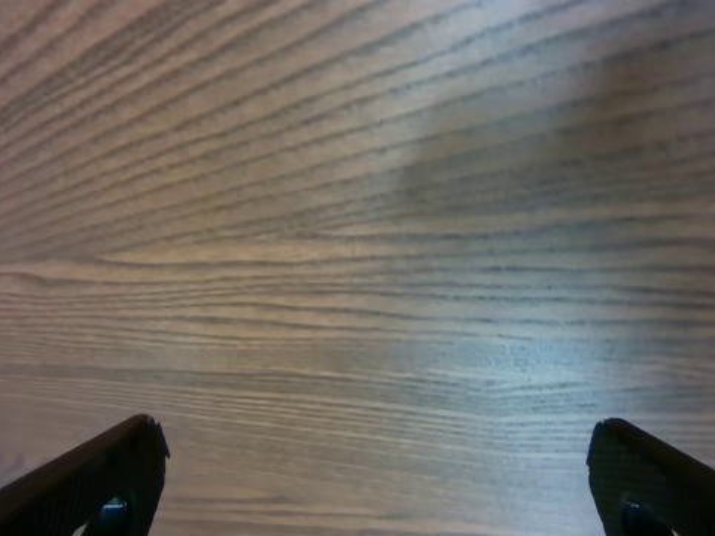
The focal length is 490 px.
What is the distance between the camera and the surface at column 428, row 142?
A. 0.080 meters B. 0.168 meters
B.
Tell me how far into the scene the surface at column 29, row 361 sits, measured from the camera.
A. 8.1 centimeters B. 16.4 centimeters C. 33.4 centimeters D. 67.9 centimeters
C.
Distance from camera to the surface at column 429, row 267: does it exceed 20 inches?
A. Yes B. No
B.
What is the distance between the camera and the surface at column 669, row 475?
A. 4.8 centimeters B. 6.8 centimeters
B.
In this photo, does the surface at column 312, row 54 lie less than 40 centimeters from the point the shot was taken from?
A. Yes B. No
A.
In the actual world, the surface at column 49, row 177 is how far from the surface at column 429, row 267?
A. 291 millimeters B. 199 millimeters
B.
